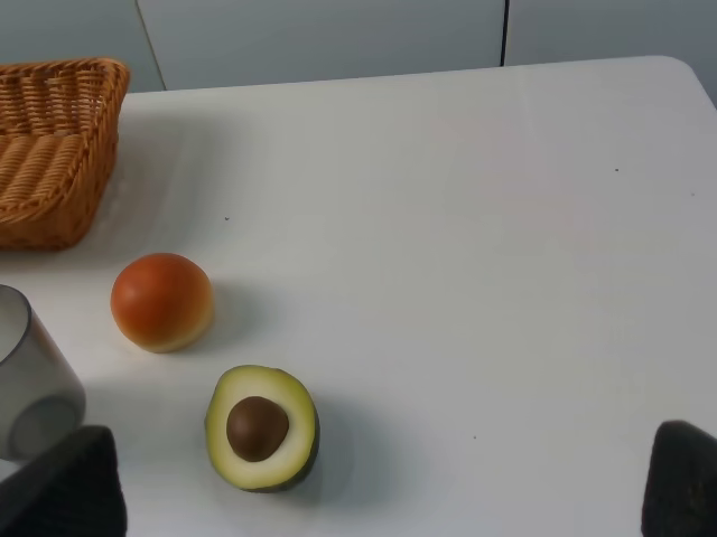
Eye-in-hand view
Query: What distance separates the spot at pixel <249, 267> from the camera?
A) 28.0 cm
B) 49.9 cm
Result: B)
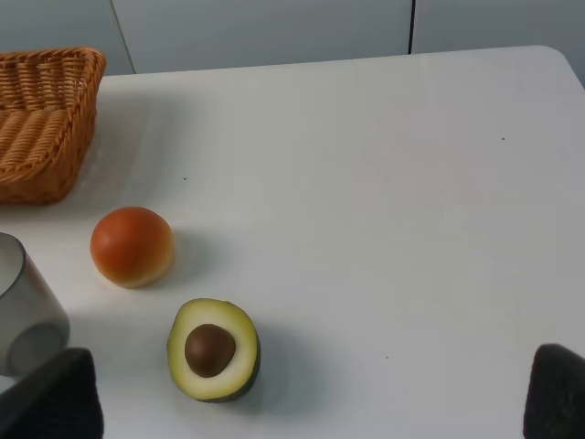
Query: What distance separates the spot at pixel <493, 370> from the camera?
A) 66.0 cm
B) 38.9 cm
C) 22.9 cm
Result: B)
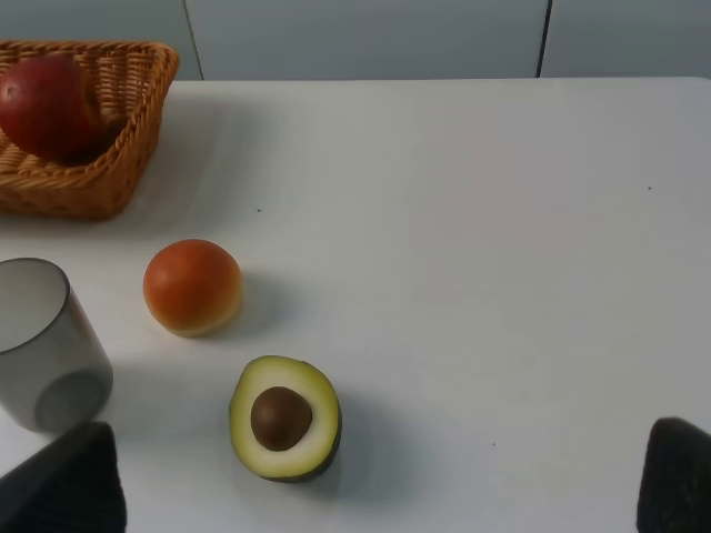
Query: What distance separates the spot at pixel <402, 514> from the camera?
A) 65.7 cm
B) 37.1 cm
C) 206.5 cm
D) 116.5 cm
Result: B)
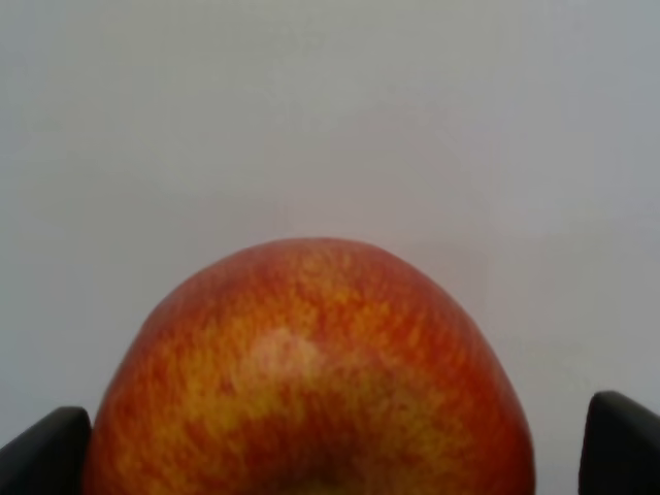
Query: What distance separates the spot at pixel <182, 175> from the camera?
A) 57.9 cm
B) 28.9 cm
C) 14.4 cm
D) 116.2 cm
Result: C)
